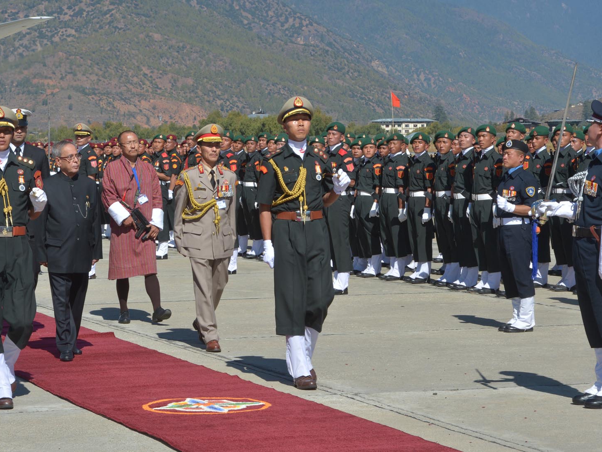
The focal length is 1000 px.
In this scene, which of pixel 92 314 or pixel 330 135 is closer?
pixel 92 314

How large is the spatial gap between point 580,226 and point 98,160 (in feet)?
40.3

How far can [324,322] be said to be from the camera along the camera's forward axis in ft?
36.9

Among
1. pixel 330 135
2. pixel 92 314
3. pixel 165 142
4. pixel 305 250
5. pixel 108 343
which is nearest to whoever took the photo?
pixel 305 250

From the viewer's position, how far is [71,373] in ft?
27.6

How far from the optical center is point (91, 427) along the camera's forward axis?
6.57 meters

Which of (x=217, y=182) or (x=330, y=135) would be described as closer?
(x=217, y=182)

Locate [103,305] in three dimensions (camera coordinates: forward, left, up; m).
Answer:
(12.84, 2.53, -1.02)

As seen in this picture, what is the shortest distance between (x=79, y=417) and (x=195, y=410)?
79 cm

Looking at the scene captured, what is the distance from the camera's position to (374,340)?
10020mm

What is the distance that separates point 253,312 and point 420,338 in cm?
268

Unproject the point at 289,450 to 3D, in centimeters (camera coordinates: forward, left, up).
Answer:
(593, 7, -132)

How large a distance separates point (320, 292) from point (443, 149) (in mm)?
7219

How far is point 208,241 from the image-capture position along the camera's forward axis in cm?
989

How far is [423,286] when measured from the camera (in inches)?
577

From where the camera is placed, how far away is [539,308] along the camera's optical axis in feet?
40.5

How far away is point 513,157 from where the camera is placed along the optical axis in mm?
10897

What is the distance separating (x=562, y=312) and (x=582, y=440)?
5.83m

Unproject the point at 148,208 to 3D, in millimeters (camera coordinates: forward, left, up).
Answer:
(11177, 1701, 198)

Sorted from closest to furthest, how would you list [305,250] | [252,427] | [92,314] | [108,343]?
[252,427]
[305,250]
[108,343]
[92,314]

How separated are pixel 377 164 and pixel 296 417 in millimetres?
9553

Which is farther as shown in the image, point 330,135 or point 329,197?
point 330,135

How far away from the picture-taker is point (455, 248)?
14452mm
